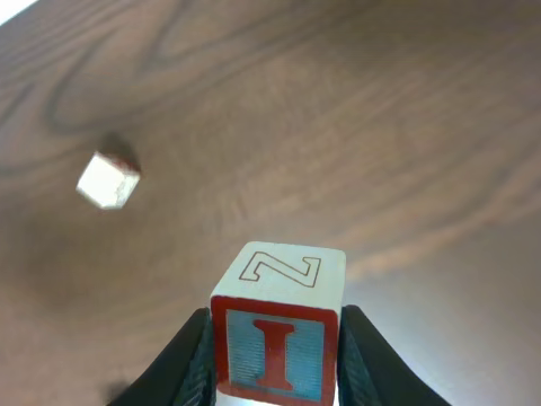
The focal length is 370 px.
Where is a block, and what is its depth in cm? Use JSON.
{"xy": [277, 293], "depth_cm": 8.4}
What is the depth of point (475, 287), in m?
0.270
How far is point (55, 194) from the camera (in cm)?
32.8
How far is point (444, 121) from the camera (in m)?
0.272
